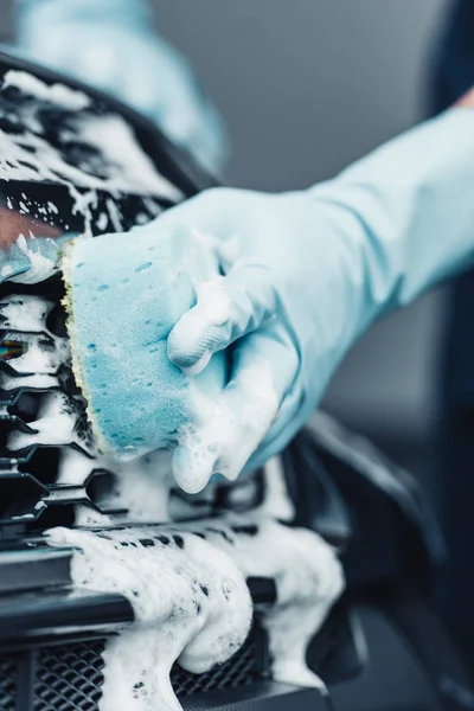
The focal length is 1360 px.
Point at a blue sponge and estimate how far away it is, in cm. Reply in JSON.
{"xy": [135, 333], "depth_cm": 57.2}
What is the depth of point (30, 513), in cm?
57.1
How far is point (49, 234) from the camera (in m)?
0.593
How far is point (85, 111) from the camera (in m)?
0.676
